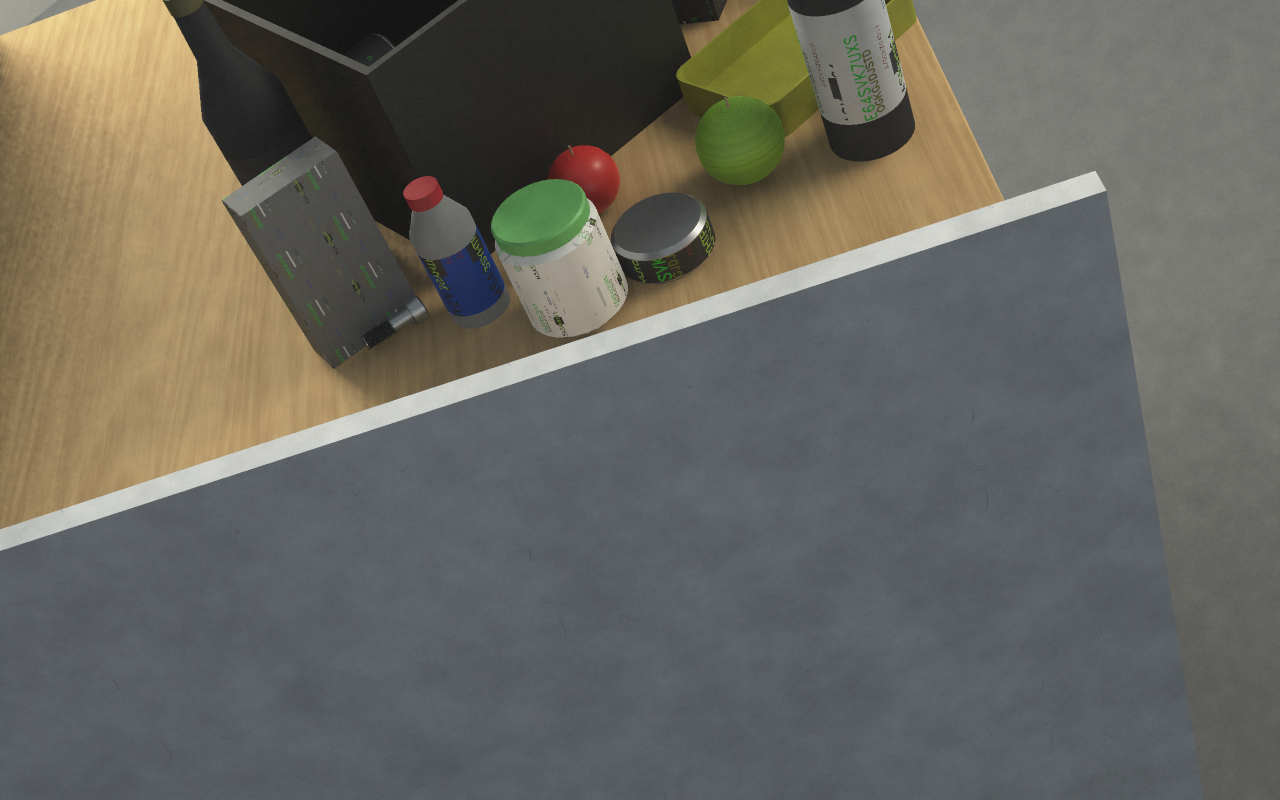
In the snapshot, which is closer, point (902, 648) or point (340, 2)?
point (902, 648)

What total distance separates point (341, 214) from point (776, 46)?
1.526 feet

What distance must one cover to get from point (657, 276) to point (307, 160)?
30.4cm

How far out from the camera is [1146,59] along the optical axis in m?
2.715

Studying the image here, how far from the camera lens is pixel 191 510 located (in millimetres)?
1043

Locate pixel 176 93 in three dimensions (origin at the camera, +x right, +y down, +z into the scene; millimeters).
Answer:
(-532, -352, 1933)

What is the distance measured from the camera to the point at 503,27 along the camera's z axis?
1439mm

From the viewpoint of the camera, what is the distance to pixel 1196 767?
53.76 inches

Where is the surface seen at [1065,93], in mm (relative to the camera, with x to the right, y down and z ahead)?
(687, -495, 2719)

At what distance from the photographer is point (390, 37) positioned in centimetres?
183.1

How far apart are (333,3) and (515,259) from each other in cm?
56.2

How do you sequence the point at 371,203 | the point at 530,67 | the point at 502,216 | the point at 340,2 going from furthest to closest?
1. the point at 340,2
2. the point at 371,203
3. the point at 530,67
4. the point at 502,216

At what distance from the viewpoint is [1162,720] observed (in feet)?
4.317

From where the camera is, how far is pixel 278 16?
173.5 centimetres

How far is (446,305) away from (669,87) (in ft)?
1.048

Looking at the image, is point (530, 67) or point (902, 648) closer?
point (902, 648)

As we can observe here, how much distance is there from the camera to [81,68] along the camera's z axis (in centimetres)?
205.7
